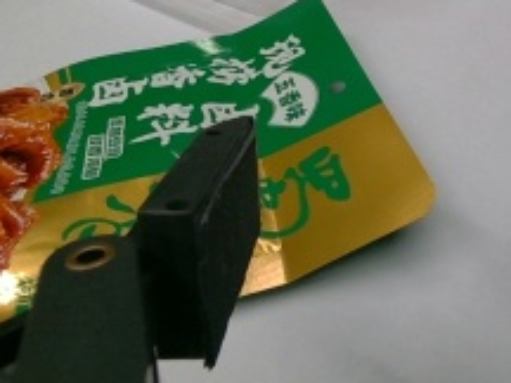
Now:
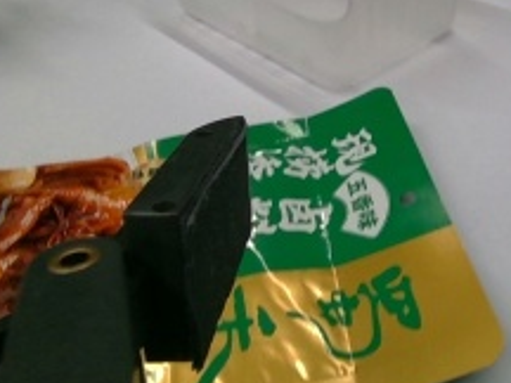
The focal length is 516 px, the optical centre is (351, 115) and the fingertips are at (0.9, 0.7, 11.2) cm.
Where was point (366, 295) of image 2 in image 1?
[294, 177]
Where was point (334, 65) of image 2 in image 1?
out of view
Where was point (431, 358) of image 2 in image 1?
[360, 222]
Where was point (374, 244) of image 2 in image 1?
[303, 132]
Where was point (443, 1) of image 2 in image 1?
out of view
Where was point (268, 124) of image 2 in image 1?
[189, 42]
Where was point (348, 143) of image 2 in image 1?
[276, 49]
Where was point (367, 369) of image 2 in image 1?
[295, 244]
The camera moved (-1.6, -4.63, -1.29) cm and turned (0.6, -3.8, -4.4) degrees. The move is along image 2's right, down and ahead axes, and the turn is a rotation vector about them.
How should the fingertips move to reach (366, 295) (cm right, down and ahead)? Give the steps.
Match in image 1: (294, 177)
Lens distortion: small
With the camera's turn undone = (294, 177) rotated by (-0.6, 3.8, 4.4) degrees = (324, 179)
Parallax in y = 179 - 295 = -116 px
Pixels from centre = 179 - 115 = 64 px
Depth = (focal length * move down - pixels from centre * move ahead) / parallax = (516 * (-4.63) - 64 * (-1.29)) / (-116) = (-2389.08 - (-82.56)) / (-116) = -2306.52 / (-116) = 19.9 cm
Right of the camera = (x - centre x) * depth / focal length = (366 - 351) * 19.9 / 516 = 0.6 cm
Down from the camera = (y - centre y) * depth / focal length = (295 - 115) * 19.9 / 516 = 6.9 cm
From the fingertips = (right, down, depth) - fingertips = (0.6, 6.9, 19.9) - (0.9, 0.7, 11.2) = (-0.3, 6.2, 8.7) cm
Would closing now pinch that exact spot? no
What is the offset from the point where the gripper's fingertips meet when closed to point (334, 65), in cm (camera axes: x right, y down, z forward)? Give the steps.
Match in image 1: out of view, so can't triangulate
Depth ≈ 31.7 cm
Right of the camera = (x - centre x) * depth / focal length = (334 - 351) * 31.7 / 516 = -1.0 cm
Down from the camera = (y - centre y) * depth / focal length = (65 - 115) * 31.7 / 516 = -3.1 cm
From the fingertips = (right, down, depth) - fingertips = (-1.0, -3.1, 31.7) - (0.9, 0.7, 11.2) = (-1.9, -3.8, 20.5) cm
Would closing now pinch that exact spot? no
